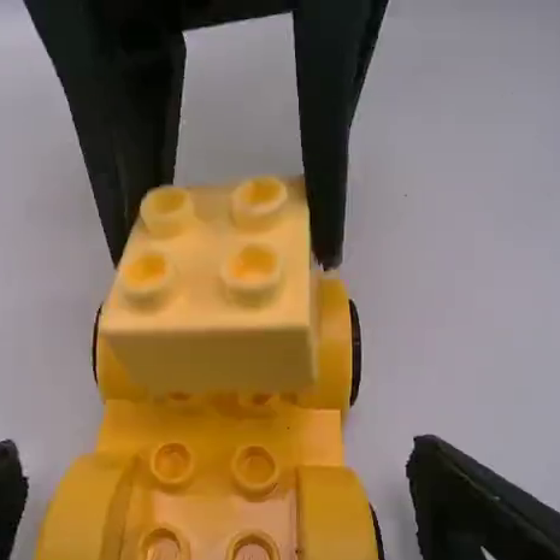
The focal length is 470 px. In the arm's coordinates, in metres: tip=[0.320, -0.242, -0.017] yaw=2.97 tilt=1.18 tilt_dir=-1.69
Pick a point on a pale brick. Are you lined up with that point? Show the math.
Pale brick: at (211, 358)
Where the gripper would land, going straight down: (217, 464)
Error right in the picture ≈ 0.002 m
Error up in the picture ≈ 0.010 m
Picture right, in the arm's axes = (cos(yaw), sin(yaw)) = (cos(2.97), sin(2.97)) = (-0.985, 0.171)
Picture up, in the arm's axes = (-sin(yaw), cos(yaw)) = (-0.171, -0.985)
Move = error right · picture right + error up · picture up = 0.002 · (-0.985, 0.171) + 0.010 · (-0.171, -0.985) = (-0.004, -0.010) m
Target = tip + move = (0.320, -0.242) + (-0.004, -0.010) = (0.316, -0.252) m
Distance to move = √((-0.004)² + (-0.010)²) = 0.011 m
Lined up (within 0.02 m)? 0.011 < 0.02, so yes
